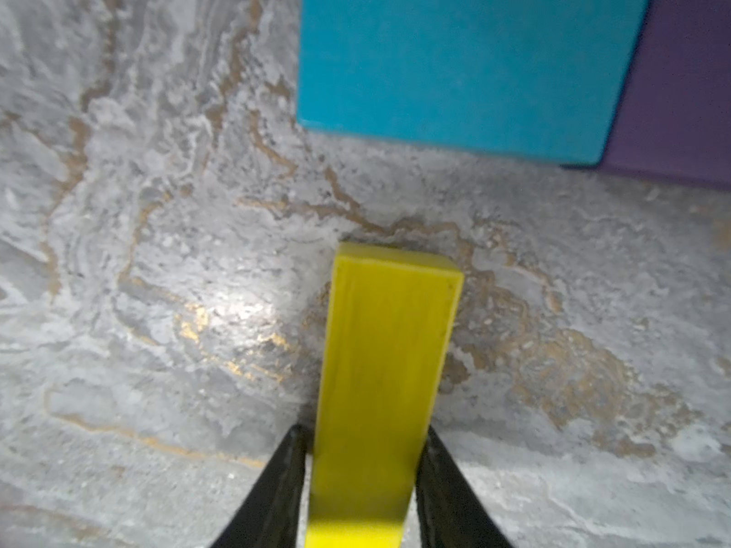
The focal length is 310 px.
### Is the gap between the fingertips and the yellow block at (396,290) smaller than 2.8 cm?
nope

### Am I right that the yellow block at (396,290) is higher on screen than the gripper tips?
yep

